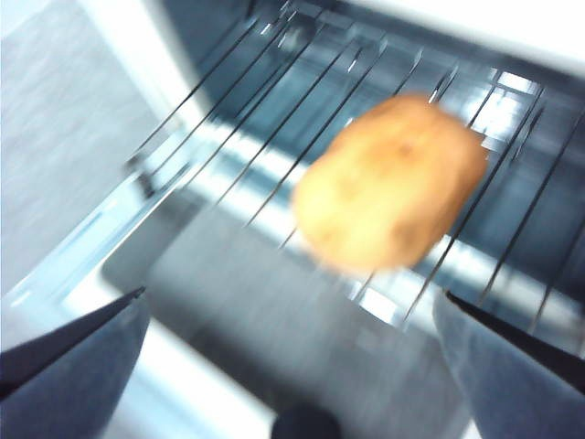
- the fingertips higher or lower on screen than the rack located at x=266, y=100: Lower.
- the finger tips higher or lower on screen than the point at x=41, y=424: Higher.
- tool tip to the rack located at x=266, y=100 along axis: 19.9 centimeters.
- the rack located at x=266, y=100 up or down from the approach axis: Up.
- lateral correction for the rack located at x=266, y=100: Left.
